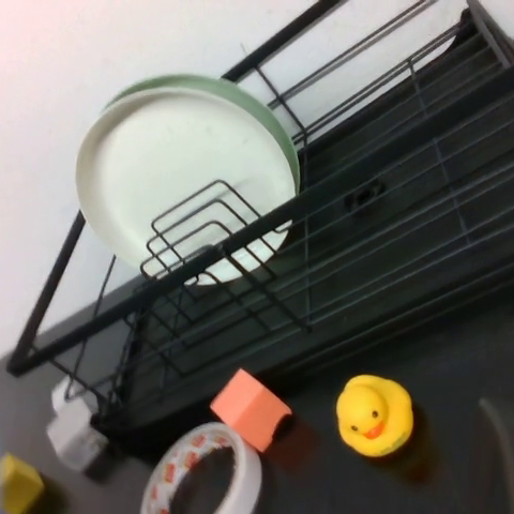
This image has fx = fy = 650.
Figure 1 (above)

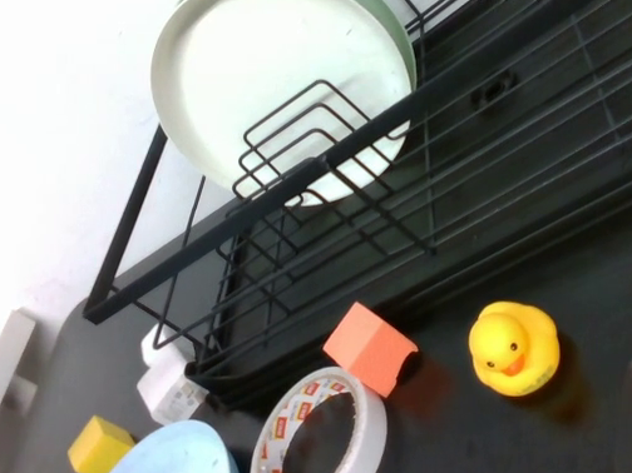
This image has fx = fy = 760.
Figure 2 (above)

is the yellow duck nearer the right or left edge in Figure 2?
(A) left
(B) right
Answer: (B)
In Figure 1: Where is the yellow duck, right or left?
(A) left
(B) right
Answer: (B)
